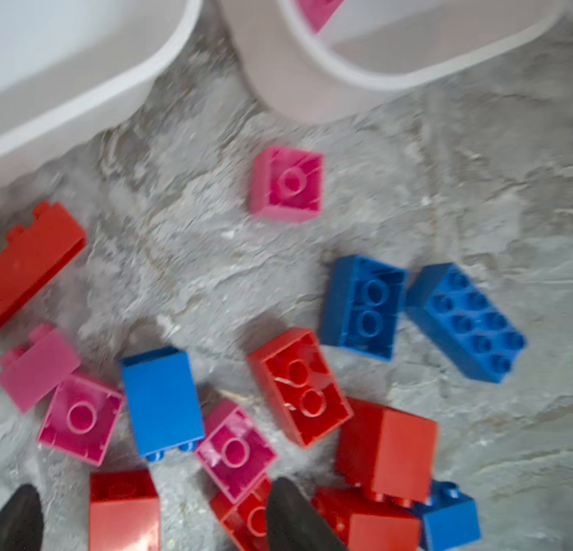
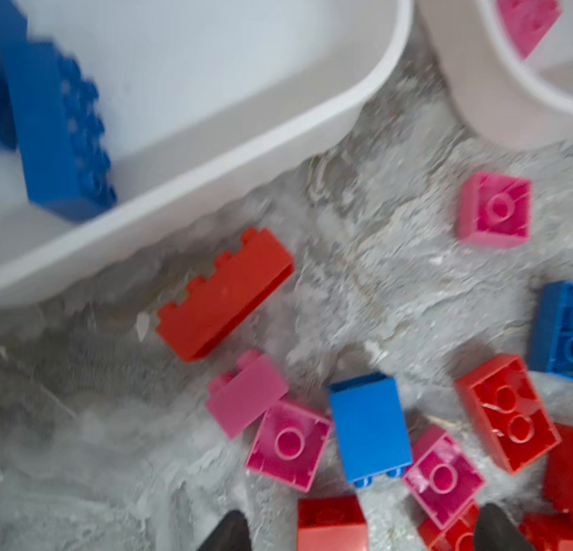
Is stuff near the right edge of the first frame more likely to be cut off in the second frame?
Yes
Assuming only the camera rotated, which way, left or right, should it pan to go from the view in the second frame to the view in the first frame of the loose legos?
Right
